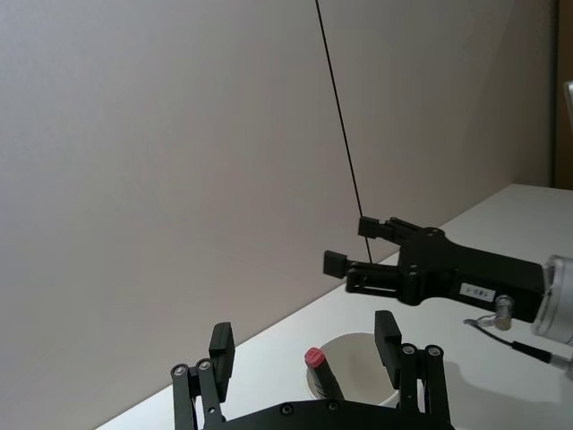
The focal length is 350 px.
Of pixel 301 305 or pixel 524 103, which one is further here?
pixel 524 103

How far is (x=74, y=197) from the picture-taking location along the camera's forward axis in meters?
0.38

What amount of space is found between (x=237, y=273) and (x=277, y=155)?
177mm

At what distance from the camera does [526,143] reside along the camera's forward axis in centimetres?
80.6

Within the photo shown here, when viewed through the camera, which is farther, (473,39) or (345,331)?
(473,39)

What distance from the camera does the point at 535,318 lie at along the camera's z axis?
22.1cm

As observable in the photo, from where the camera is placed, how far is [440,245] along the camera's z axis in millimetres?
256

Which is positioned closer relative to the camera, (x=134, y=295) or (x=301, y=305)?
(x=134, y=295)

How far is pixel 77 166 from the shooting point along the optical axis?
380 mm

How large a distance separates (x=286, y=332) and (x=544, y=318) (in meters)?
0.36

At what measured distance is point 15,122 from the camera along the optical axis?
34.6 cm

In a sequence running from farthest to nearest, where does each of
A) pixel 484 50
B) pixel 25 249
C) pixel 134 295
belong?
pixel 484 50, pixel 134 295, pixel 25 249

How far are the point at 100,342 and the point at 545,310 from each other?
17.76 inches

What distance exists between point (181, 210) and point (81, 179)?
0.382ft

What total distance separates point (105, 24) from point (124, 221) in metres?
0.21

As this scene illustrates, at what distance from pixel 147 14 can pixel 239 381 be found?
17.77 inches

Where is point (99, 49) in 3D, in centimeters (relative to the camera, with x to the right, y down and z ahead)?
(-19.9, -16.9, 37.0)

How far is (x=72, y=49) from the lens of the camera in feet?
1.17

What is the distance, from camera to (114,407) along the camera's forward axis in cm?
44.6

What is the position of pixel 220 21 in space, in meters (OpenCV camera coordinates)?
(-0.082, -0.229, 0.427)

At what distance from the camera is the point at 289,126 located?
50.1 cm

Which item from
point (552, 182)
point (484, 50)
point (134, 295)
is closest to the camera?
point (134, 295)

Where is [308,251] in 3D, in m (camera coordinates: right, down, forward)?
(0.032, 0.066, 0.558)
